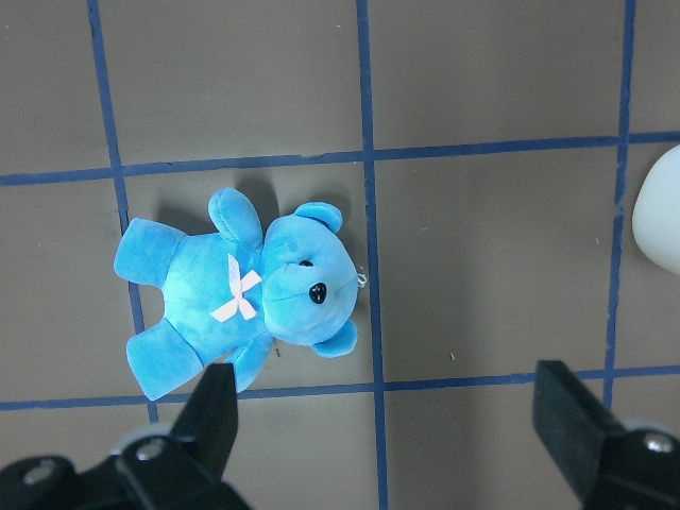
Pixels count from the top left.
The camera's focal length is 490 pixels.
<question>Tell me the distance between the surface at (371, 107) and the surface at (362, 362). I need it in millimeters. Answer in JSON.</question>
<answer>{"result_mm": 246}</answer>
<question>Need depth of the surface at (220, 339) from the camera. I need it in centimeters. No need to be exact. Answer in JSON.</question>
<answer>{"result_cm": 42}</answer>
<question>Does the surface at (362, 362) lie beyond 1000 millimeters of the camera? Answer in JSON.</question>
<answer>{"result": false}</answer>
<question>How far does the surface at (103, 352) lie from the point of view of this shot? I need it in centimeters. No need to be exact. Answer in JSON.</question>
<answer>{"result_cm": 49}</answer>
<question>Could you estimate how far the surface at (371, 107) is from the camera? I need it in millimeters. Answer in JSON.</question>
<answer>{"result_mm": 456}</answer>
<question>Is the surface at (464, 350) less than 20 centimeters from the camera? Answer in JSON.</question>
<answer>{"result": false}</answer>
